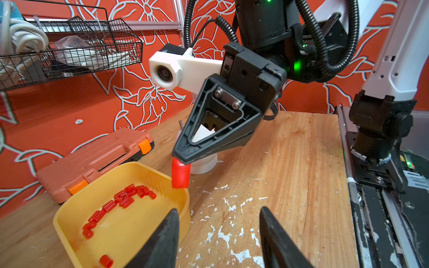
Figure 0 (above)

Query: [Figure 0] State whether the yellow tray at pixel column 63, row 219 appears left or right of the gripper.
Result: left
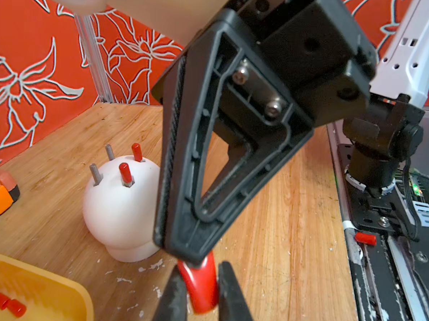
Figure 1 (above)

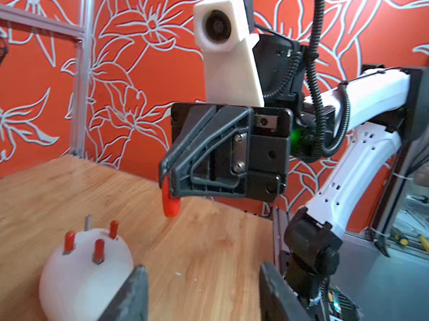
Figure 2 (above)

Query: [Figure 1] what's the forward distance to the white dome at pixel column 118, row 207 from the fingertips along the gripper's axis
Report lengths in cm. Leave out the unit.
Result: 15.4
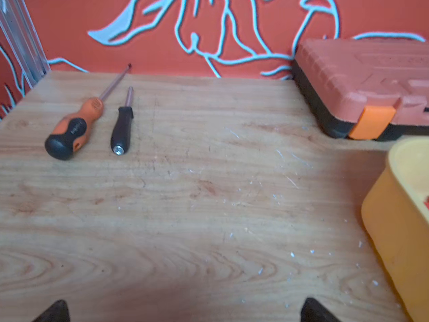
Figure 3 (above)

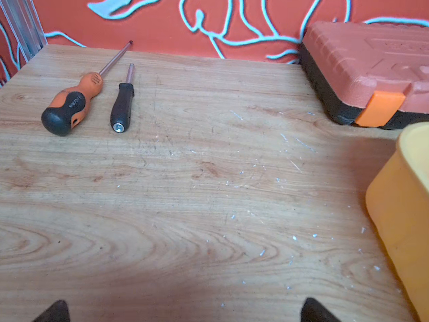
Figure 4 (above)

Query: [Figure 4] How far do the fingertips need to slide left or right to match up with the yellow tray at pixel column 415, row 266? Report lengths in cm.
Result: right: 15.8
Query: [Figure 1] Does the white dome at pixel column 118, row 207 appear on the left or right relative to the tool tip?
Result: left
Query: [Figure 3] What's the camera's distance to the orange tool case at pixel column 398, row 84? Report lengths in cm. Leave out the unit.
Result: 27.5
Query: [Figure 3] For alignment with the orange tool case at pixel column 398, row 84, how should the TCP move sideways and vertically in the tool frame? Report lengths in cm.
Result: right: 26.2, then up: 6.2
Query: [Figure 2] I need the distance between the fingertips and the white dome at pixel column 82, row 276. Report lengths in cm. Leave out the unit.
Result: 27.4
